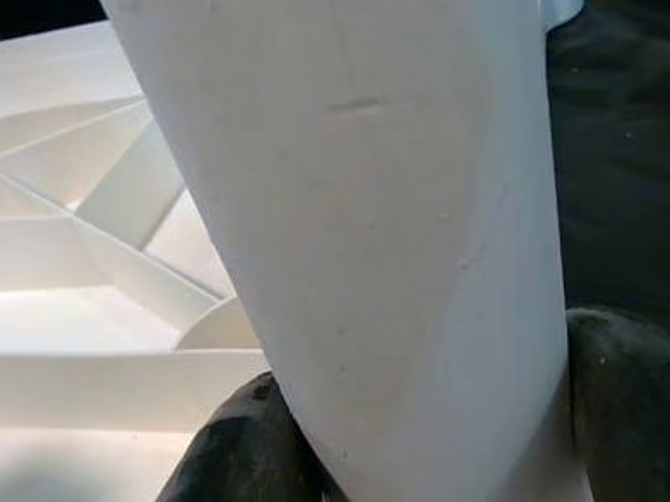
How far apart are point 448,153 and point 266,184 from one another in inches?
0.63

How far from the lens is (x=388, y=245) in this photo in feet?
0.20

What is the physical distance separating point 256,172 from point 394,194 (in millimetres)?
12

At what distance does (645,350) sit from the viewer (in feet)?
0.24

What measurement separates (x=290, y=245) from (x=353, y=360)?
1.3 cm

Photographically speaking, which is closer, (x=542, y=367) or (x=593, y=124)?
(x=542, y=367)

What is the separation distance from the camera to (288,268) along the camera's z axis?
6.5cm

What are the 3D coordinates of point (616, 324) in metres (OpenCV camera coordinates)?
(0.034, 0.009, 0.081)

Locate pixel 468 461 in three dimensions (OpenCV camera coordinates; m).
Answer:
(0.015, 0.023, 0.075)

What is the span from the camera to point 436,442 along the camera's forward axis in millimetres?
73

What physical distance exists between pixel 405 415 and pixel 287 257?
0.02 meters

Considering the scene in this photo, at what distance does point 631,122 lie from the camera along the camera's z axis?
28.2cm

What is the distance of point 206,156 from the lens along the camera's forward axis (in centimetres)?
6.4

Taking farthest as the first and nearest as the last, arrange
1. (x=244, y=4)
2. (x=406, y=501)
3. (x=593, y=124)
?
1. (x=593, y=124)
2. (x=406, y=501)
3. (x=244, y=4)

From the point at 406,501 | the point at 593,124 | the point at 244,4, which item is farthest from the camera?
the point at 593,124

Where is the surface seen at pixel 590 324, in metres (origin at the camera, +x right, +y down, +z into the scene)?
(0.031, 0.009, 0.083)

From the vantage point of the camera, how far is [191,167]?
0.217ft

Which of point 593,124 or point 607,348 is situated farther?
point 593,124

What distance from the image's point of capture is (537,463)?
0.08 m

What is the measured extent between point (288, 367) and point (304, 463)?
0.01 metres

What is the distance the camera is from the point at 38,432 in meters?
0.18

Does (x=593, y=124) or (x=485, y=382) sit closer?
(x=485, y=382)
